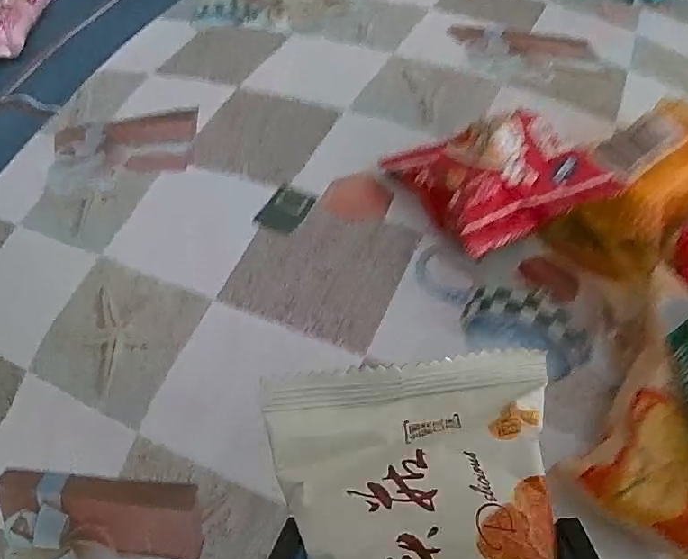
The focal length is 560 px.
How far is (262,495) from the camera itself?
0.589 feet

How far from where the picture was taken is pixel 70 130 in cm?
30.1

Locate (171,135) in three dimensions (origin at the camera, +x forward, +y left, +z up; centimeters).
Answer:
(28.6, 9.5, 8.1)

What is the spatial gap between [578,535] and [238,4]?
0.39 meters

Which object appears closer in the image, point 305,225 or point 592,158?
point 592,158

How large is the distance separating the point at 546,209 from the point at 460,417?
0.373ft

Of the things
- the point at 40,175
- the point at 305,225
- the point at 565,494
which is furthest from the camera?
the point at 40,175

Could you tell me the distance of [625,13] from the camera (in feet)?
1.16

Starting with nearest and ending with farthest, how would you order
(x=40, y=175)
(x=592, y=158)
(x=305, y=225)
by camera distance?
1. (x=592, y=158)
2. (x=305, y=225)
3. (x=40, y=175)

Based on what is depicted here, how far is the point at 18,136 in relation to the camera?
0.31 m

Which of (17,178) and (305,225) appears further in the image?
(17,178)

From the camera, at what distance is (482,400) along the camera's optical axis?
11.6 centimetres

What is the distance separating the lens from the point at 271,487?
0.18 m

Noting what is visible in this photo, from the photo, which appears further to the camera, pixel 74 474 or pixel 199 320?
pixel 199 320

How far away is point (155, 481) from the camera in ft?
0.61

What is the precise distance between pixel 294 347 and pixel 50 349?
111 mm

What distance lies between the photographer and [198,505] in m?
0.18

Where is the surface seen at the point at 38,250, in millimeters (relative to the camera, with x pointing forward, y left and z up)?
(251, 155, 21)

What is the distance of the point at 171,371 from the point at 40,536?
0.280 ft

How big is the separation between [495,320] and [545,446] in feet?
0.18

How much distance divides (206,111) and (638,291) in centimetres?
23.9

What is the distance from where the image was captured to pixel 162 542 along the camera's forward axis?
17.2 centimetres

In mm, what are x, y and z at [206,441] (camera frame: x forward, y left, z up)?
(192, 51, -57)
